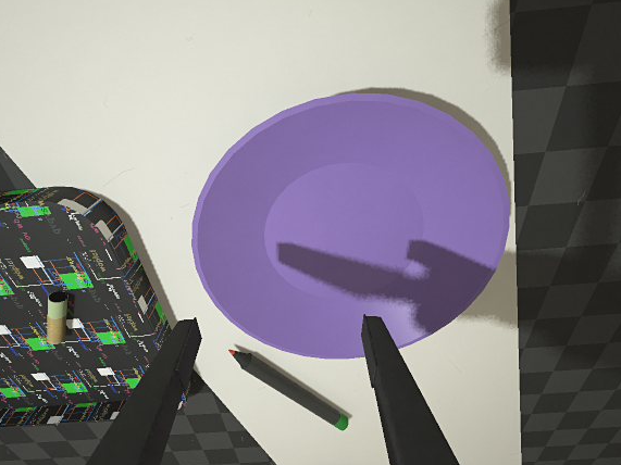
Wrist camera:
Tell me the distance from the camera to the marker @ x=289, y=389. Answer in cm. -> ~26.1 cm
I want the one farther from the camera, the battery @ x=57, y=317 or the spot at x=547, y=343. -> The spot at x=547, y=343
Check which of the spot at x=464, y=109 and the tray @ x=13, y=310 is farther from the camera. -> The tray @ x=13, y=310
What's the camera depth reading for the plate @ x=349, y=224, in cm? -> ~19.0 cm
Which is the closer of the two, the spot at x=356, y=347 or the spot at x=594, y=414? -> The spot at x=356, y=347
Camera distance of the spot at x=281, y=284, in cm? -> ~21.0 cm
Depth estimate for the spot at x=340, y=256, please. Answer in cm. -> ~20.2 cm
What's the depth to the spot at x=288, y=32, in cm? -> ~14.2 cm
